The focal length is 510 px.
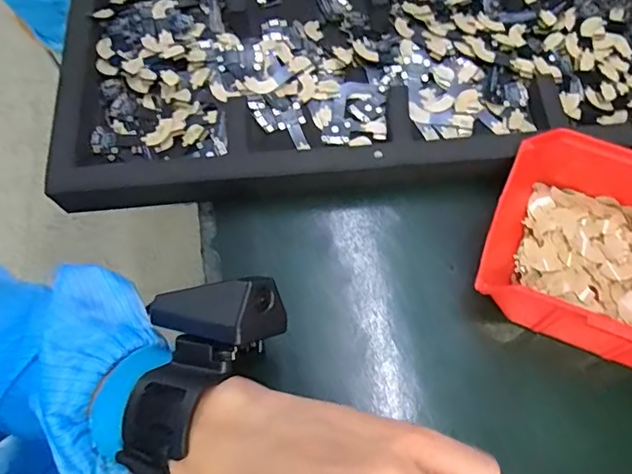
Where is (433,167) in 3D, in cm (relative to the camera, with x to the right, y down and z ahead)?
(8.4, -4.9, 35.5)

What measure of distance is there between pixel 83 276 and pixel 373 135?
21.7 centimetres

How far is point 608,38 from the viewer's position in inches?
15.60

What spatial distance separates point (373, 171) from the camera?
1.176 ft

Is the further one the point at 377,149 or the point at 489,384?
the point at 377,149

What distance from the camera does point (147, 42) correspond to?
16.56 inches

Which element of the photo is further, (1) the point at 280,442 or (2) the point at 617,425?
(2) the point at 617,425

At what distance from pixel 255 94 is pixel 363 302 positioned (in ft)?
0.599

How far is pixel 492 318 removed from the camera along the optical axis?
0.335m

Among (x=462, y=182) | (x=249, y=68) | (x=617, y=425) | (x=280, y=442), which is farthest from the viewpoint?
(x=249, y=68)

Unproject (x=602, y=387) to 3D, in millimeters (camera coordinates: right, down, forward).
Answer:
(187, 98, 317)

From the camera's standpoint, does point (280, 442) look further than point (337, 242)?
No

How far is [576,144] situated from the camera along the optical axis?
0.320 metres

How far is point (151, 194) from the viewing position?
14.54 inches

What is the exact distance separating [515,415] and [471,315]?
0.068 meters

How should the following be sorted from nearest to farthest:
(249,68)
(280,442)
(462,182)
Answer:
(280,442) → (462,182) → (249,68)

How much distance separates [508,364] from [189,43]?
0.340 meters

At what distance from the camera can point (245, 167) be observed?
0.355m

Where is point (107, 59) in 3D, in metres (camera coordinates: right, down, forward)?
(-0.163, -0.141, 0.422)

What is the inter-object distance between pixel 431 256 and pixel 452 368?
79 millimetres

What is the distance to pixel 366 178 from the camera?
1.186ft

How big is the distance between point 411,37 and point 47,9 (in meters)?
0.529

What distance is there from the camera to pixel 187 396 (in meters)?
0.234
